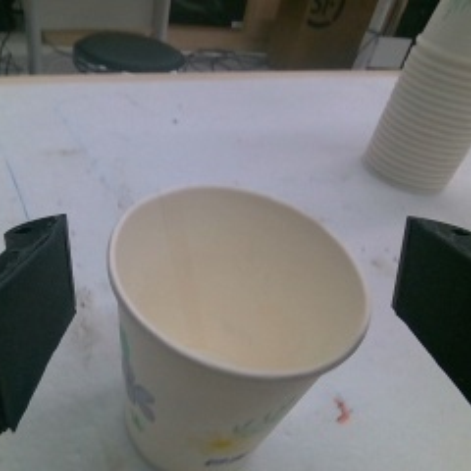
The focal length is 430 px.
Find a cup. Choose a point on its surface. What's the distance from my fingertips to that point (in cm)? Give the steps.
Where the fingertips would meet: pixel (232, 263), depth ~ 11.4 cm
Cup: pixel (236, 324), depth ~ 15.4 cm
Forward = object depth - fingertip depth = 15.4 - 11.4 = 4.0 cm
Right of the fingertips ~ 0.5 cm
Down from the fingertips ~ 2.5 cm
Total distance = sqrt(forward**2 + right**2 + down**2) = sqrt(4.0**2 + 0.5**2 + 2.5**2) = 4.7 cm
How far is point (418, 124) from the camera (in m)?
0.315
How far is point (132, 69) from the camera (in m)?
1.093
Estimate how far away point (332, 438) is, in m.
0.167
